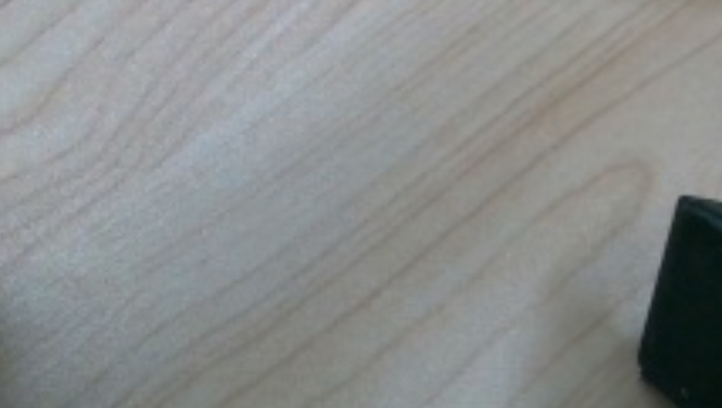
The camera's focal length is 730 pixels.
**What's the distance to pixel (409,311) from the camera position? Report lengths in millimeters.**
105 millimeters.

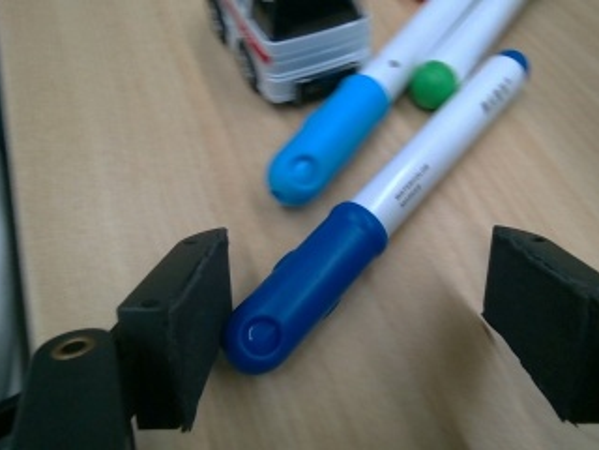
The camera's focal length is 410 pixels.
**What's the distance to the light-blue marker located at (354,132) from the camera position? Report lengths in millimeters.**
118 millimeters.

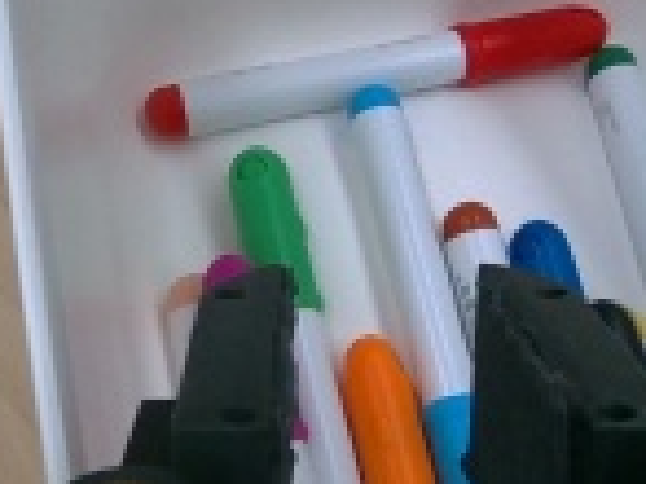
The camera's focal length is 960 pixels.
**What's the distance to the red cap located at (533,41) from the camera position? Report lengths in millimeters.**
275 millimeters.

